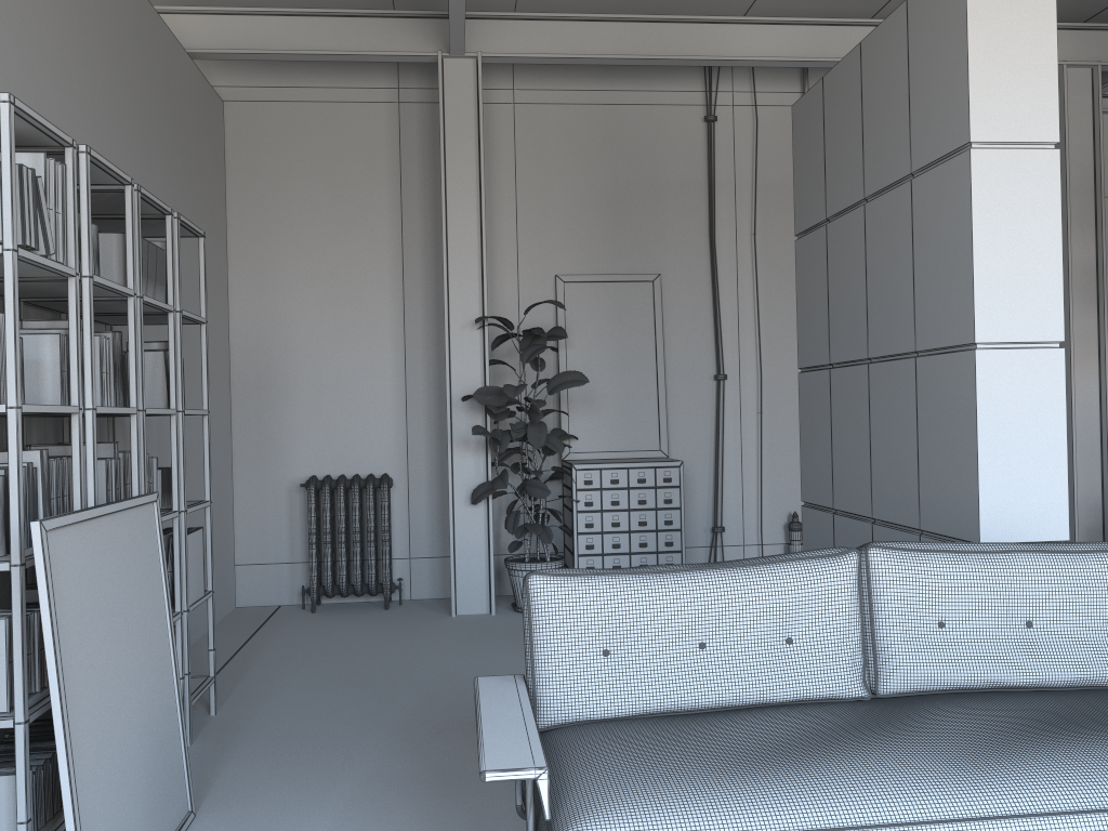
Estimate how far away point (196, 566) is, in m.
4.240
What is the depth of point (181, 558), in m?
4.217
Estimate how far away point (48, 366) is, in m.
3.119
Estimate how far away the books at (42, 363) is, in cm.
308.2
